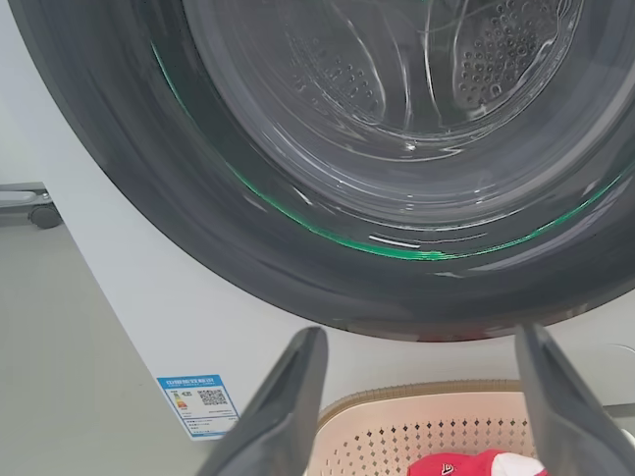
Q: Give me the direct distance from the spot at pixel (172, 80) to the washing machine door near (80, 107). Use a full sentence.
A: The straight-line distance between the spot at pixel (172, 80) and the washing machine door near (80, 107) is 57 mm.
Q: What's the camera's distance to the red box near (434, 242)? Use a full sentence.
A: This photo doesn't show any red box.
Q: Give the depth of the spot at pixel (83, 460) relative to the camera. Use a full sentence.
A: The distance from the camera to the spot at pixel (83, 460) comes out to 591 mm.
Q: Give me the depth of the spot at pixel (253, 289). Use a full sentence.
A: From where the picture was taken, the spot at pixel (253, 289) is about 400 mm away.
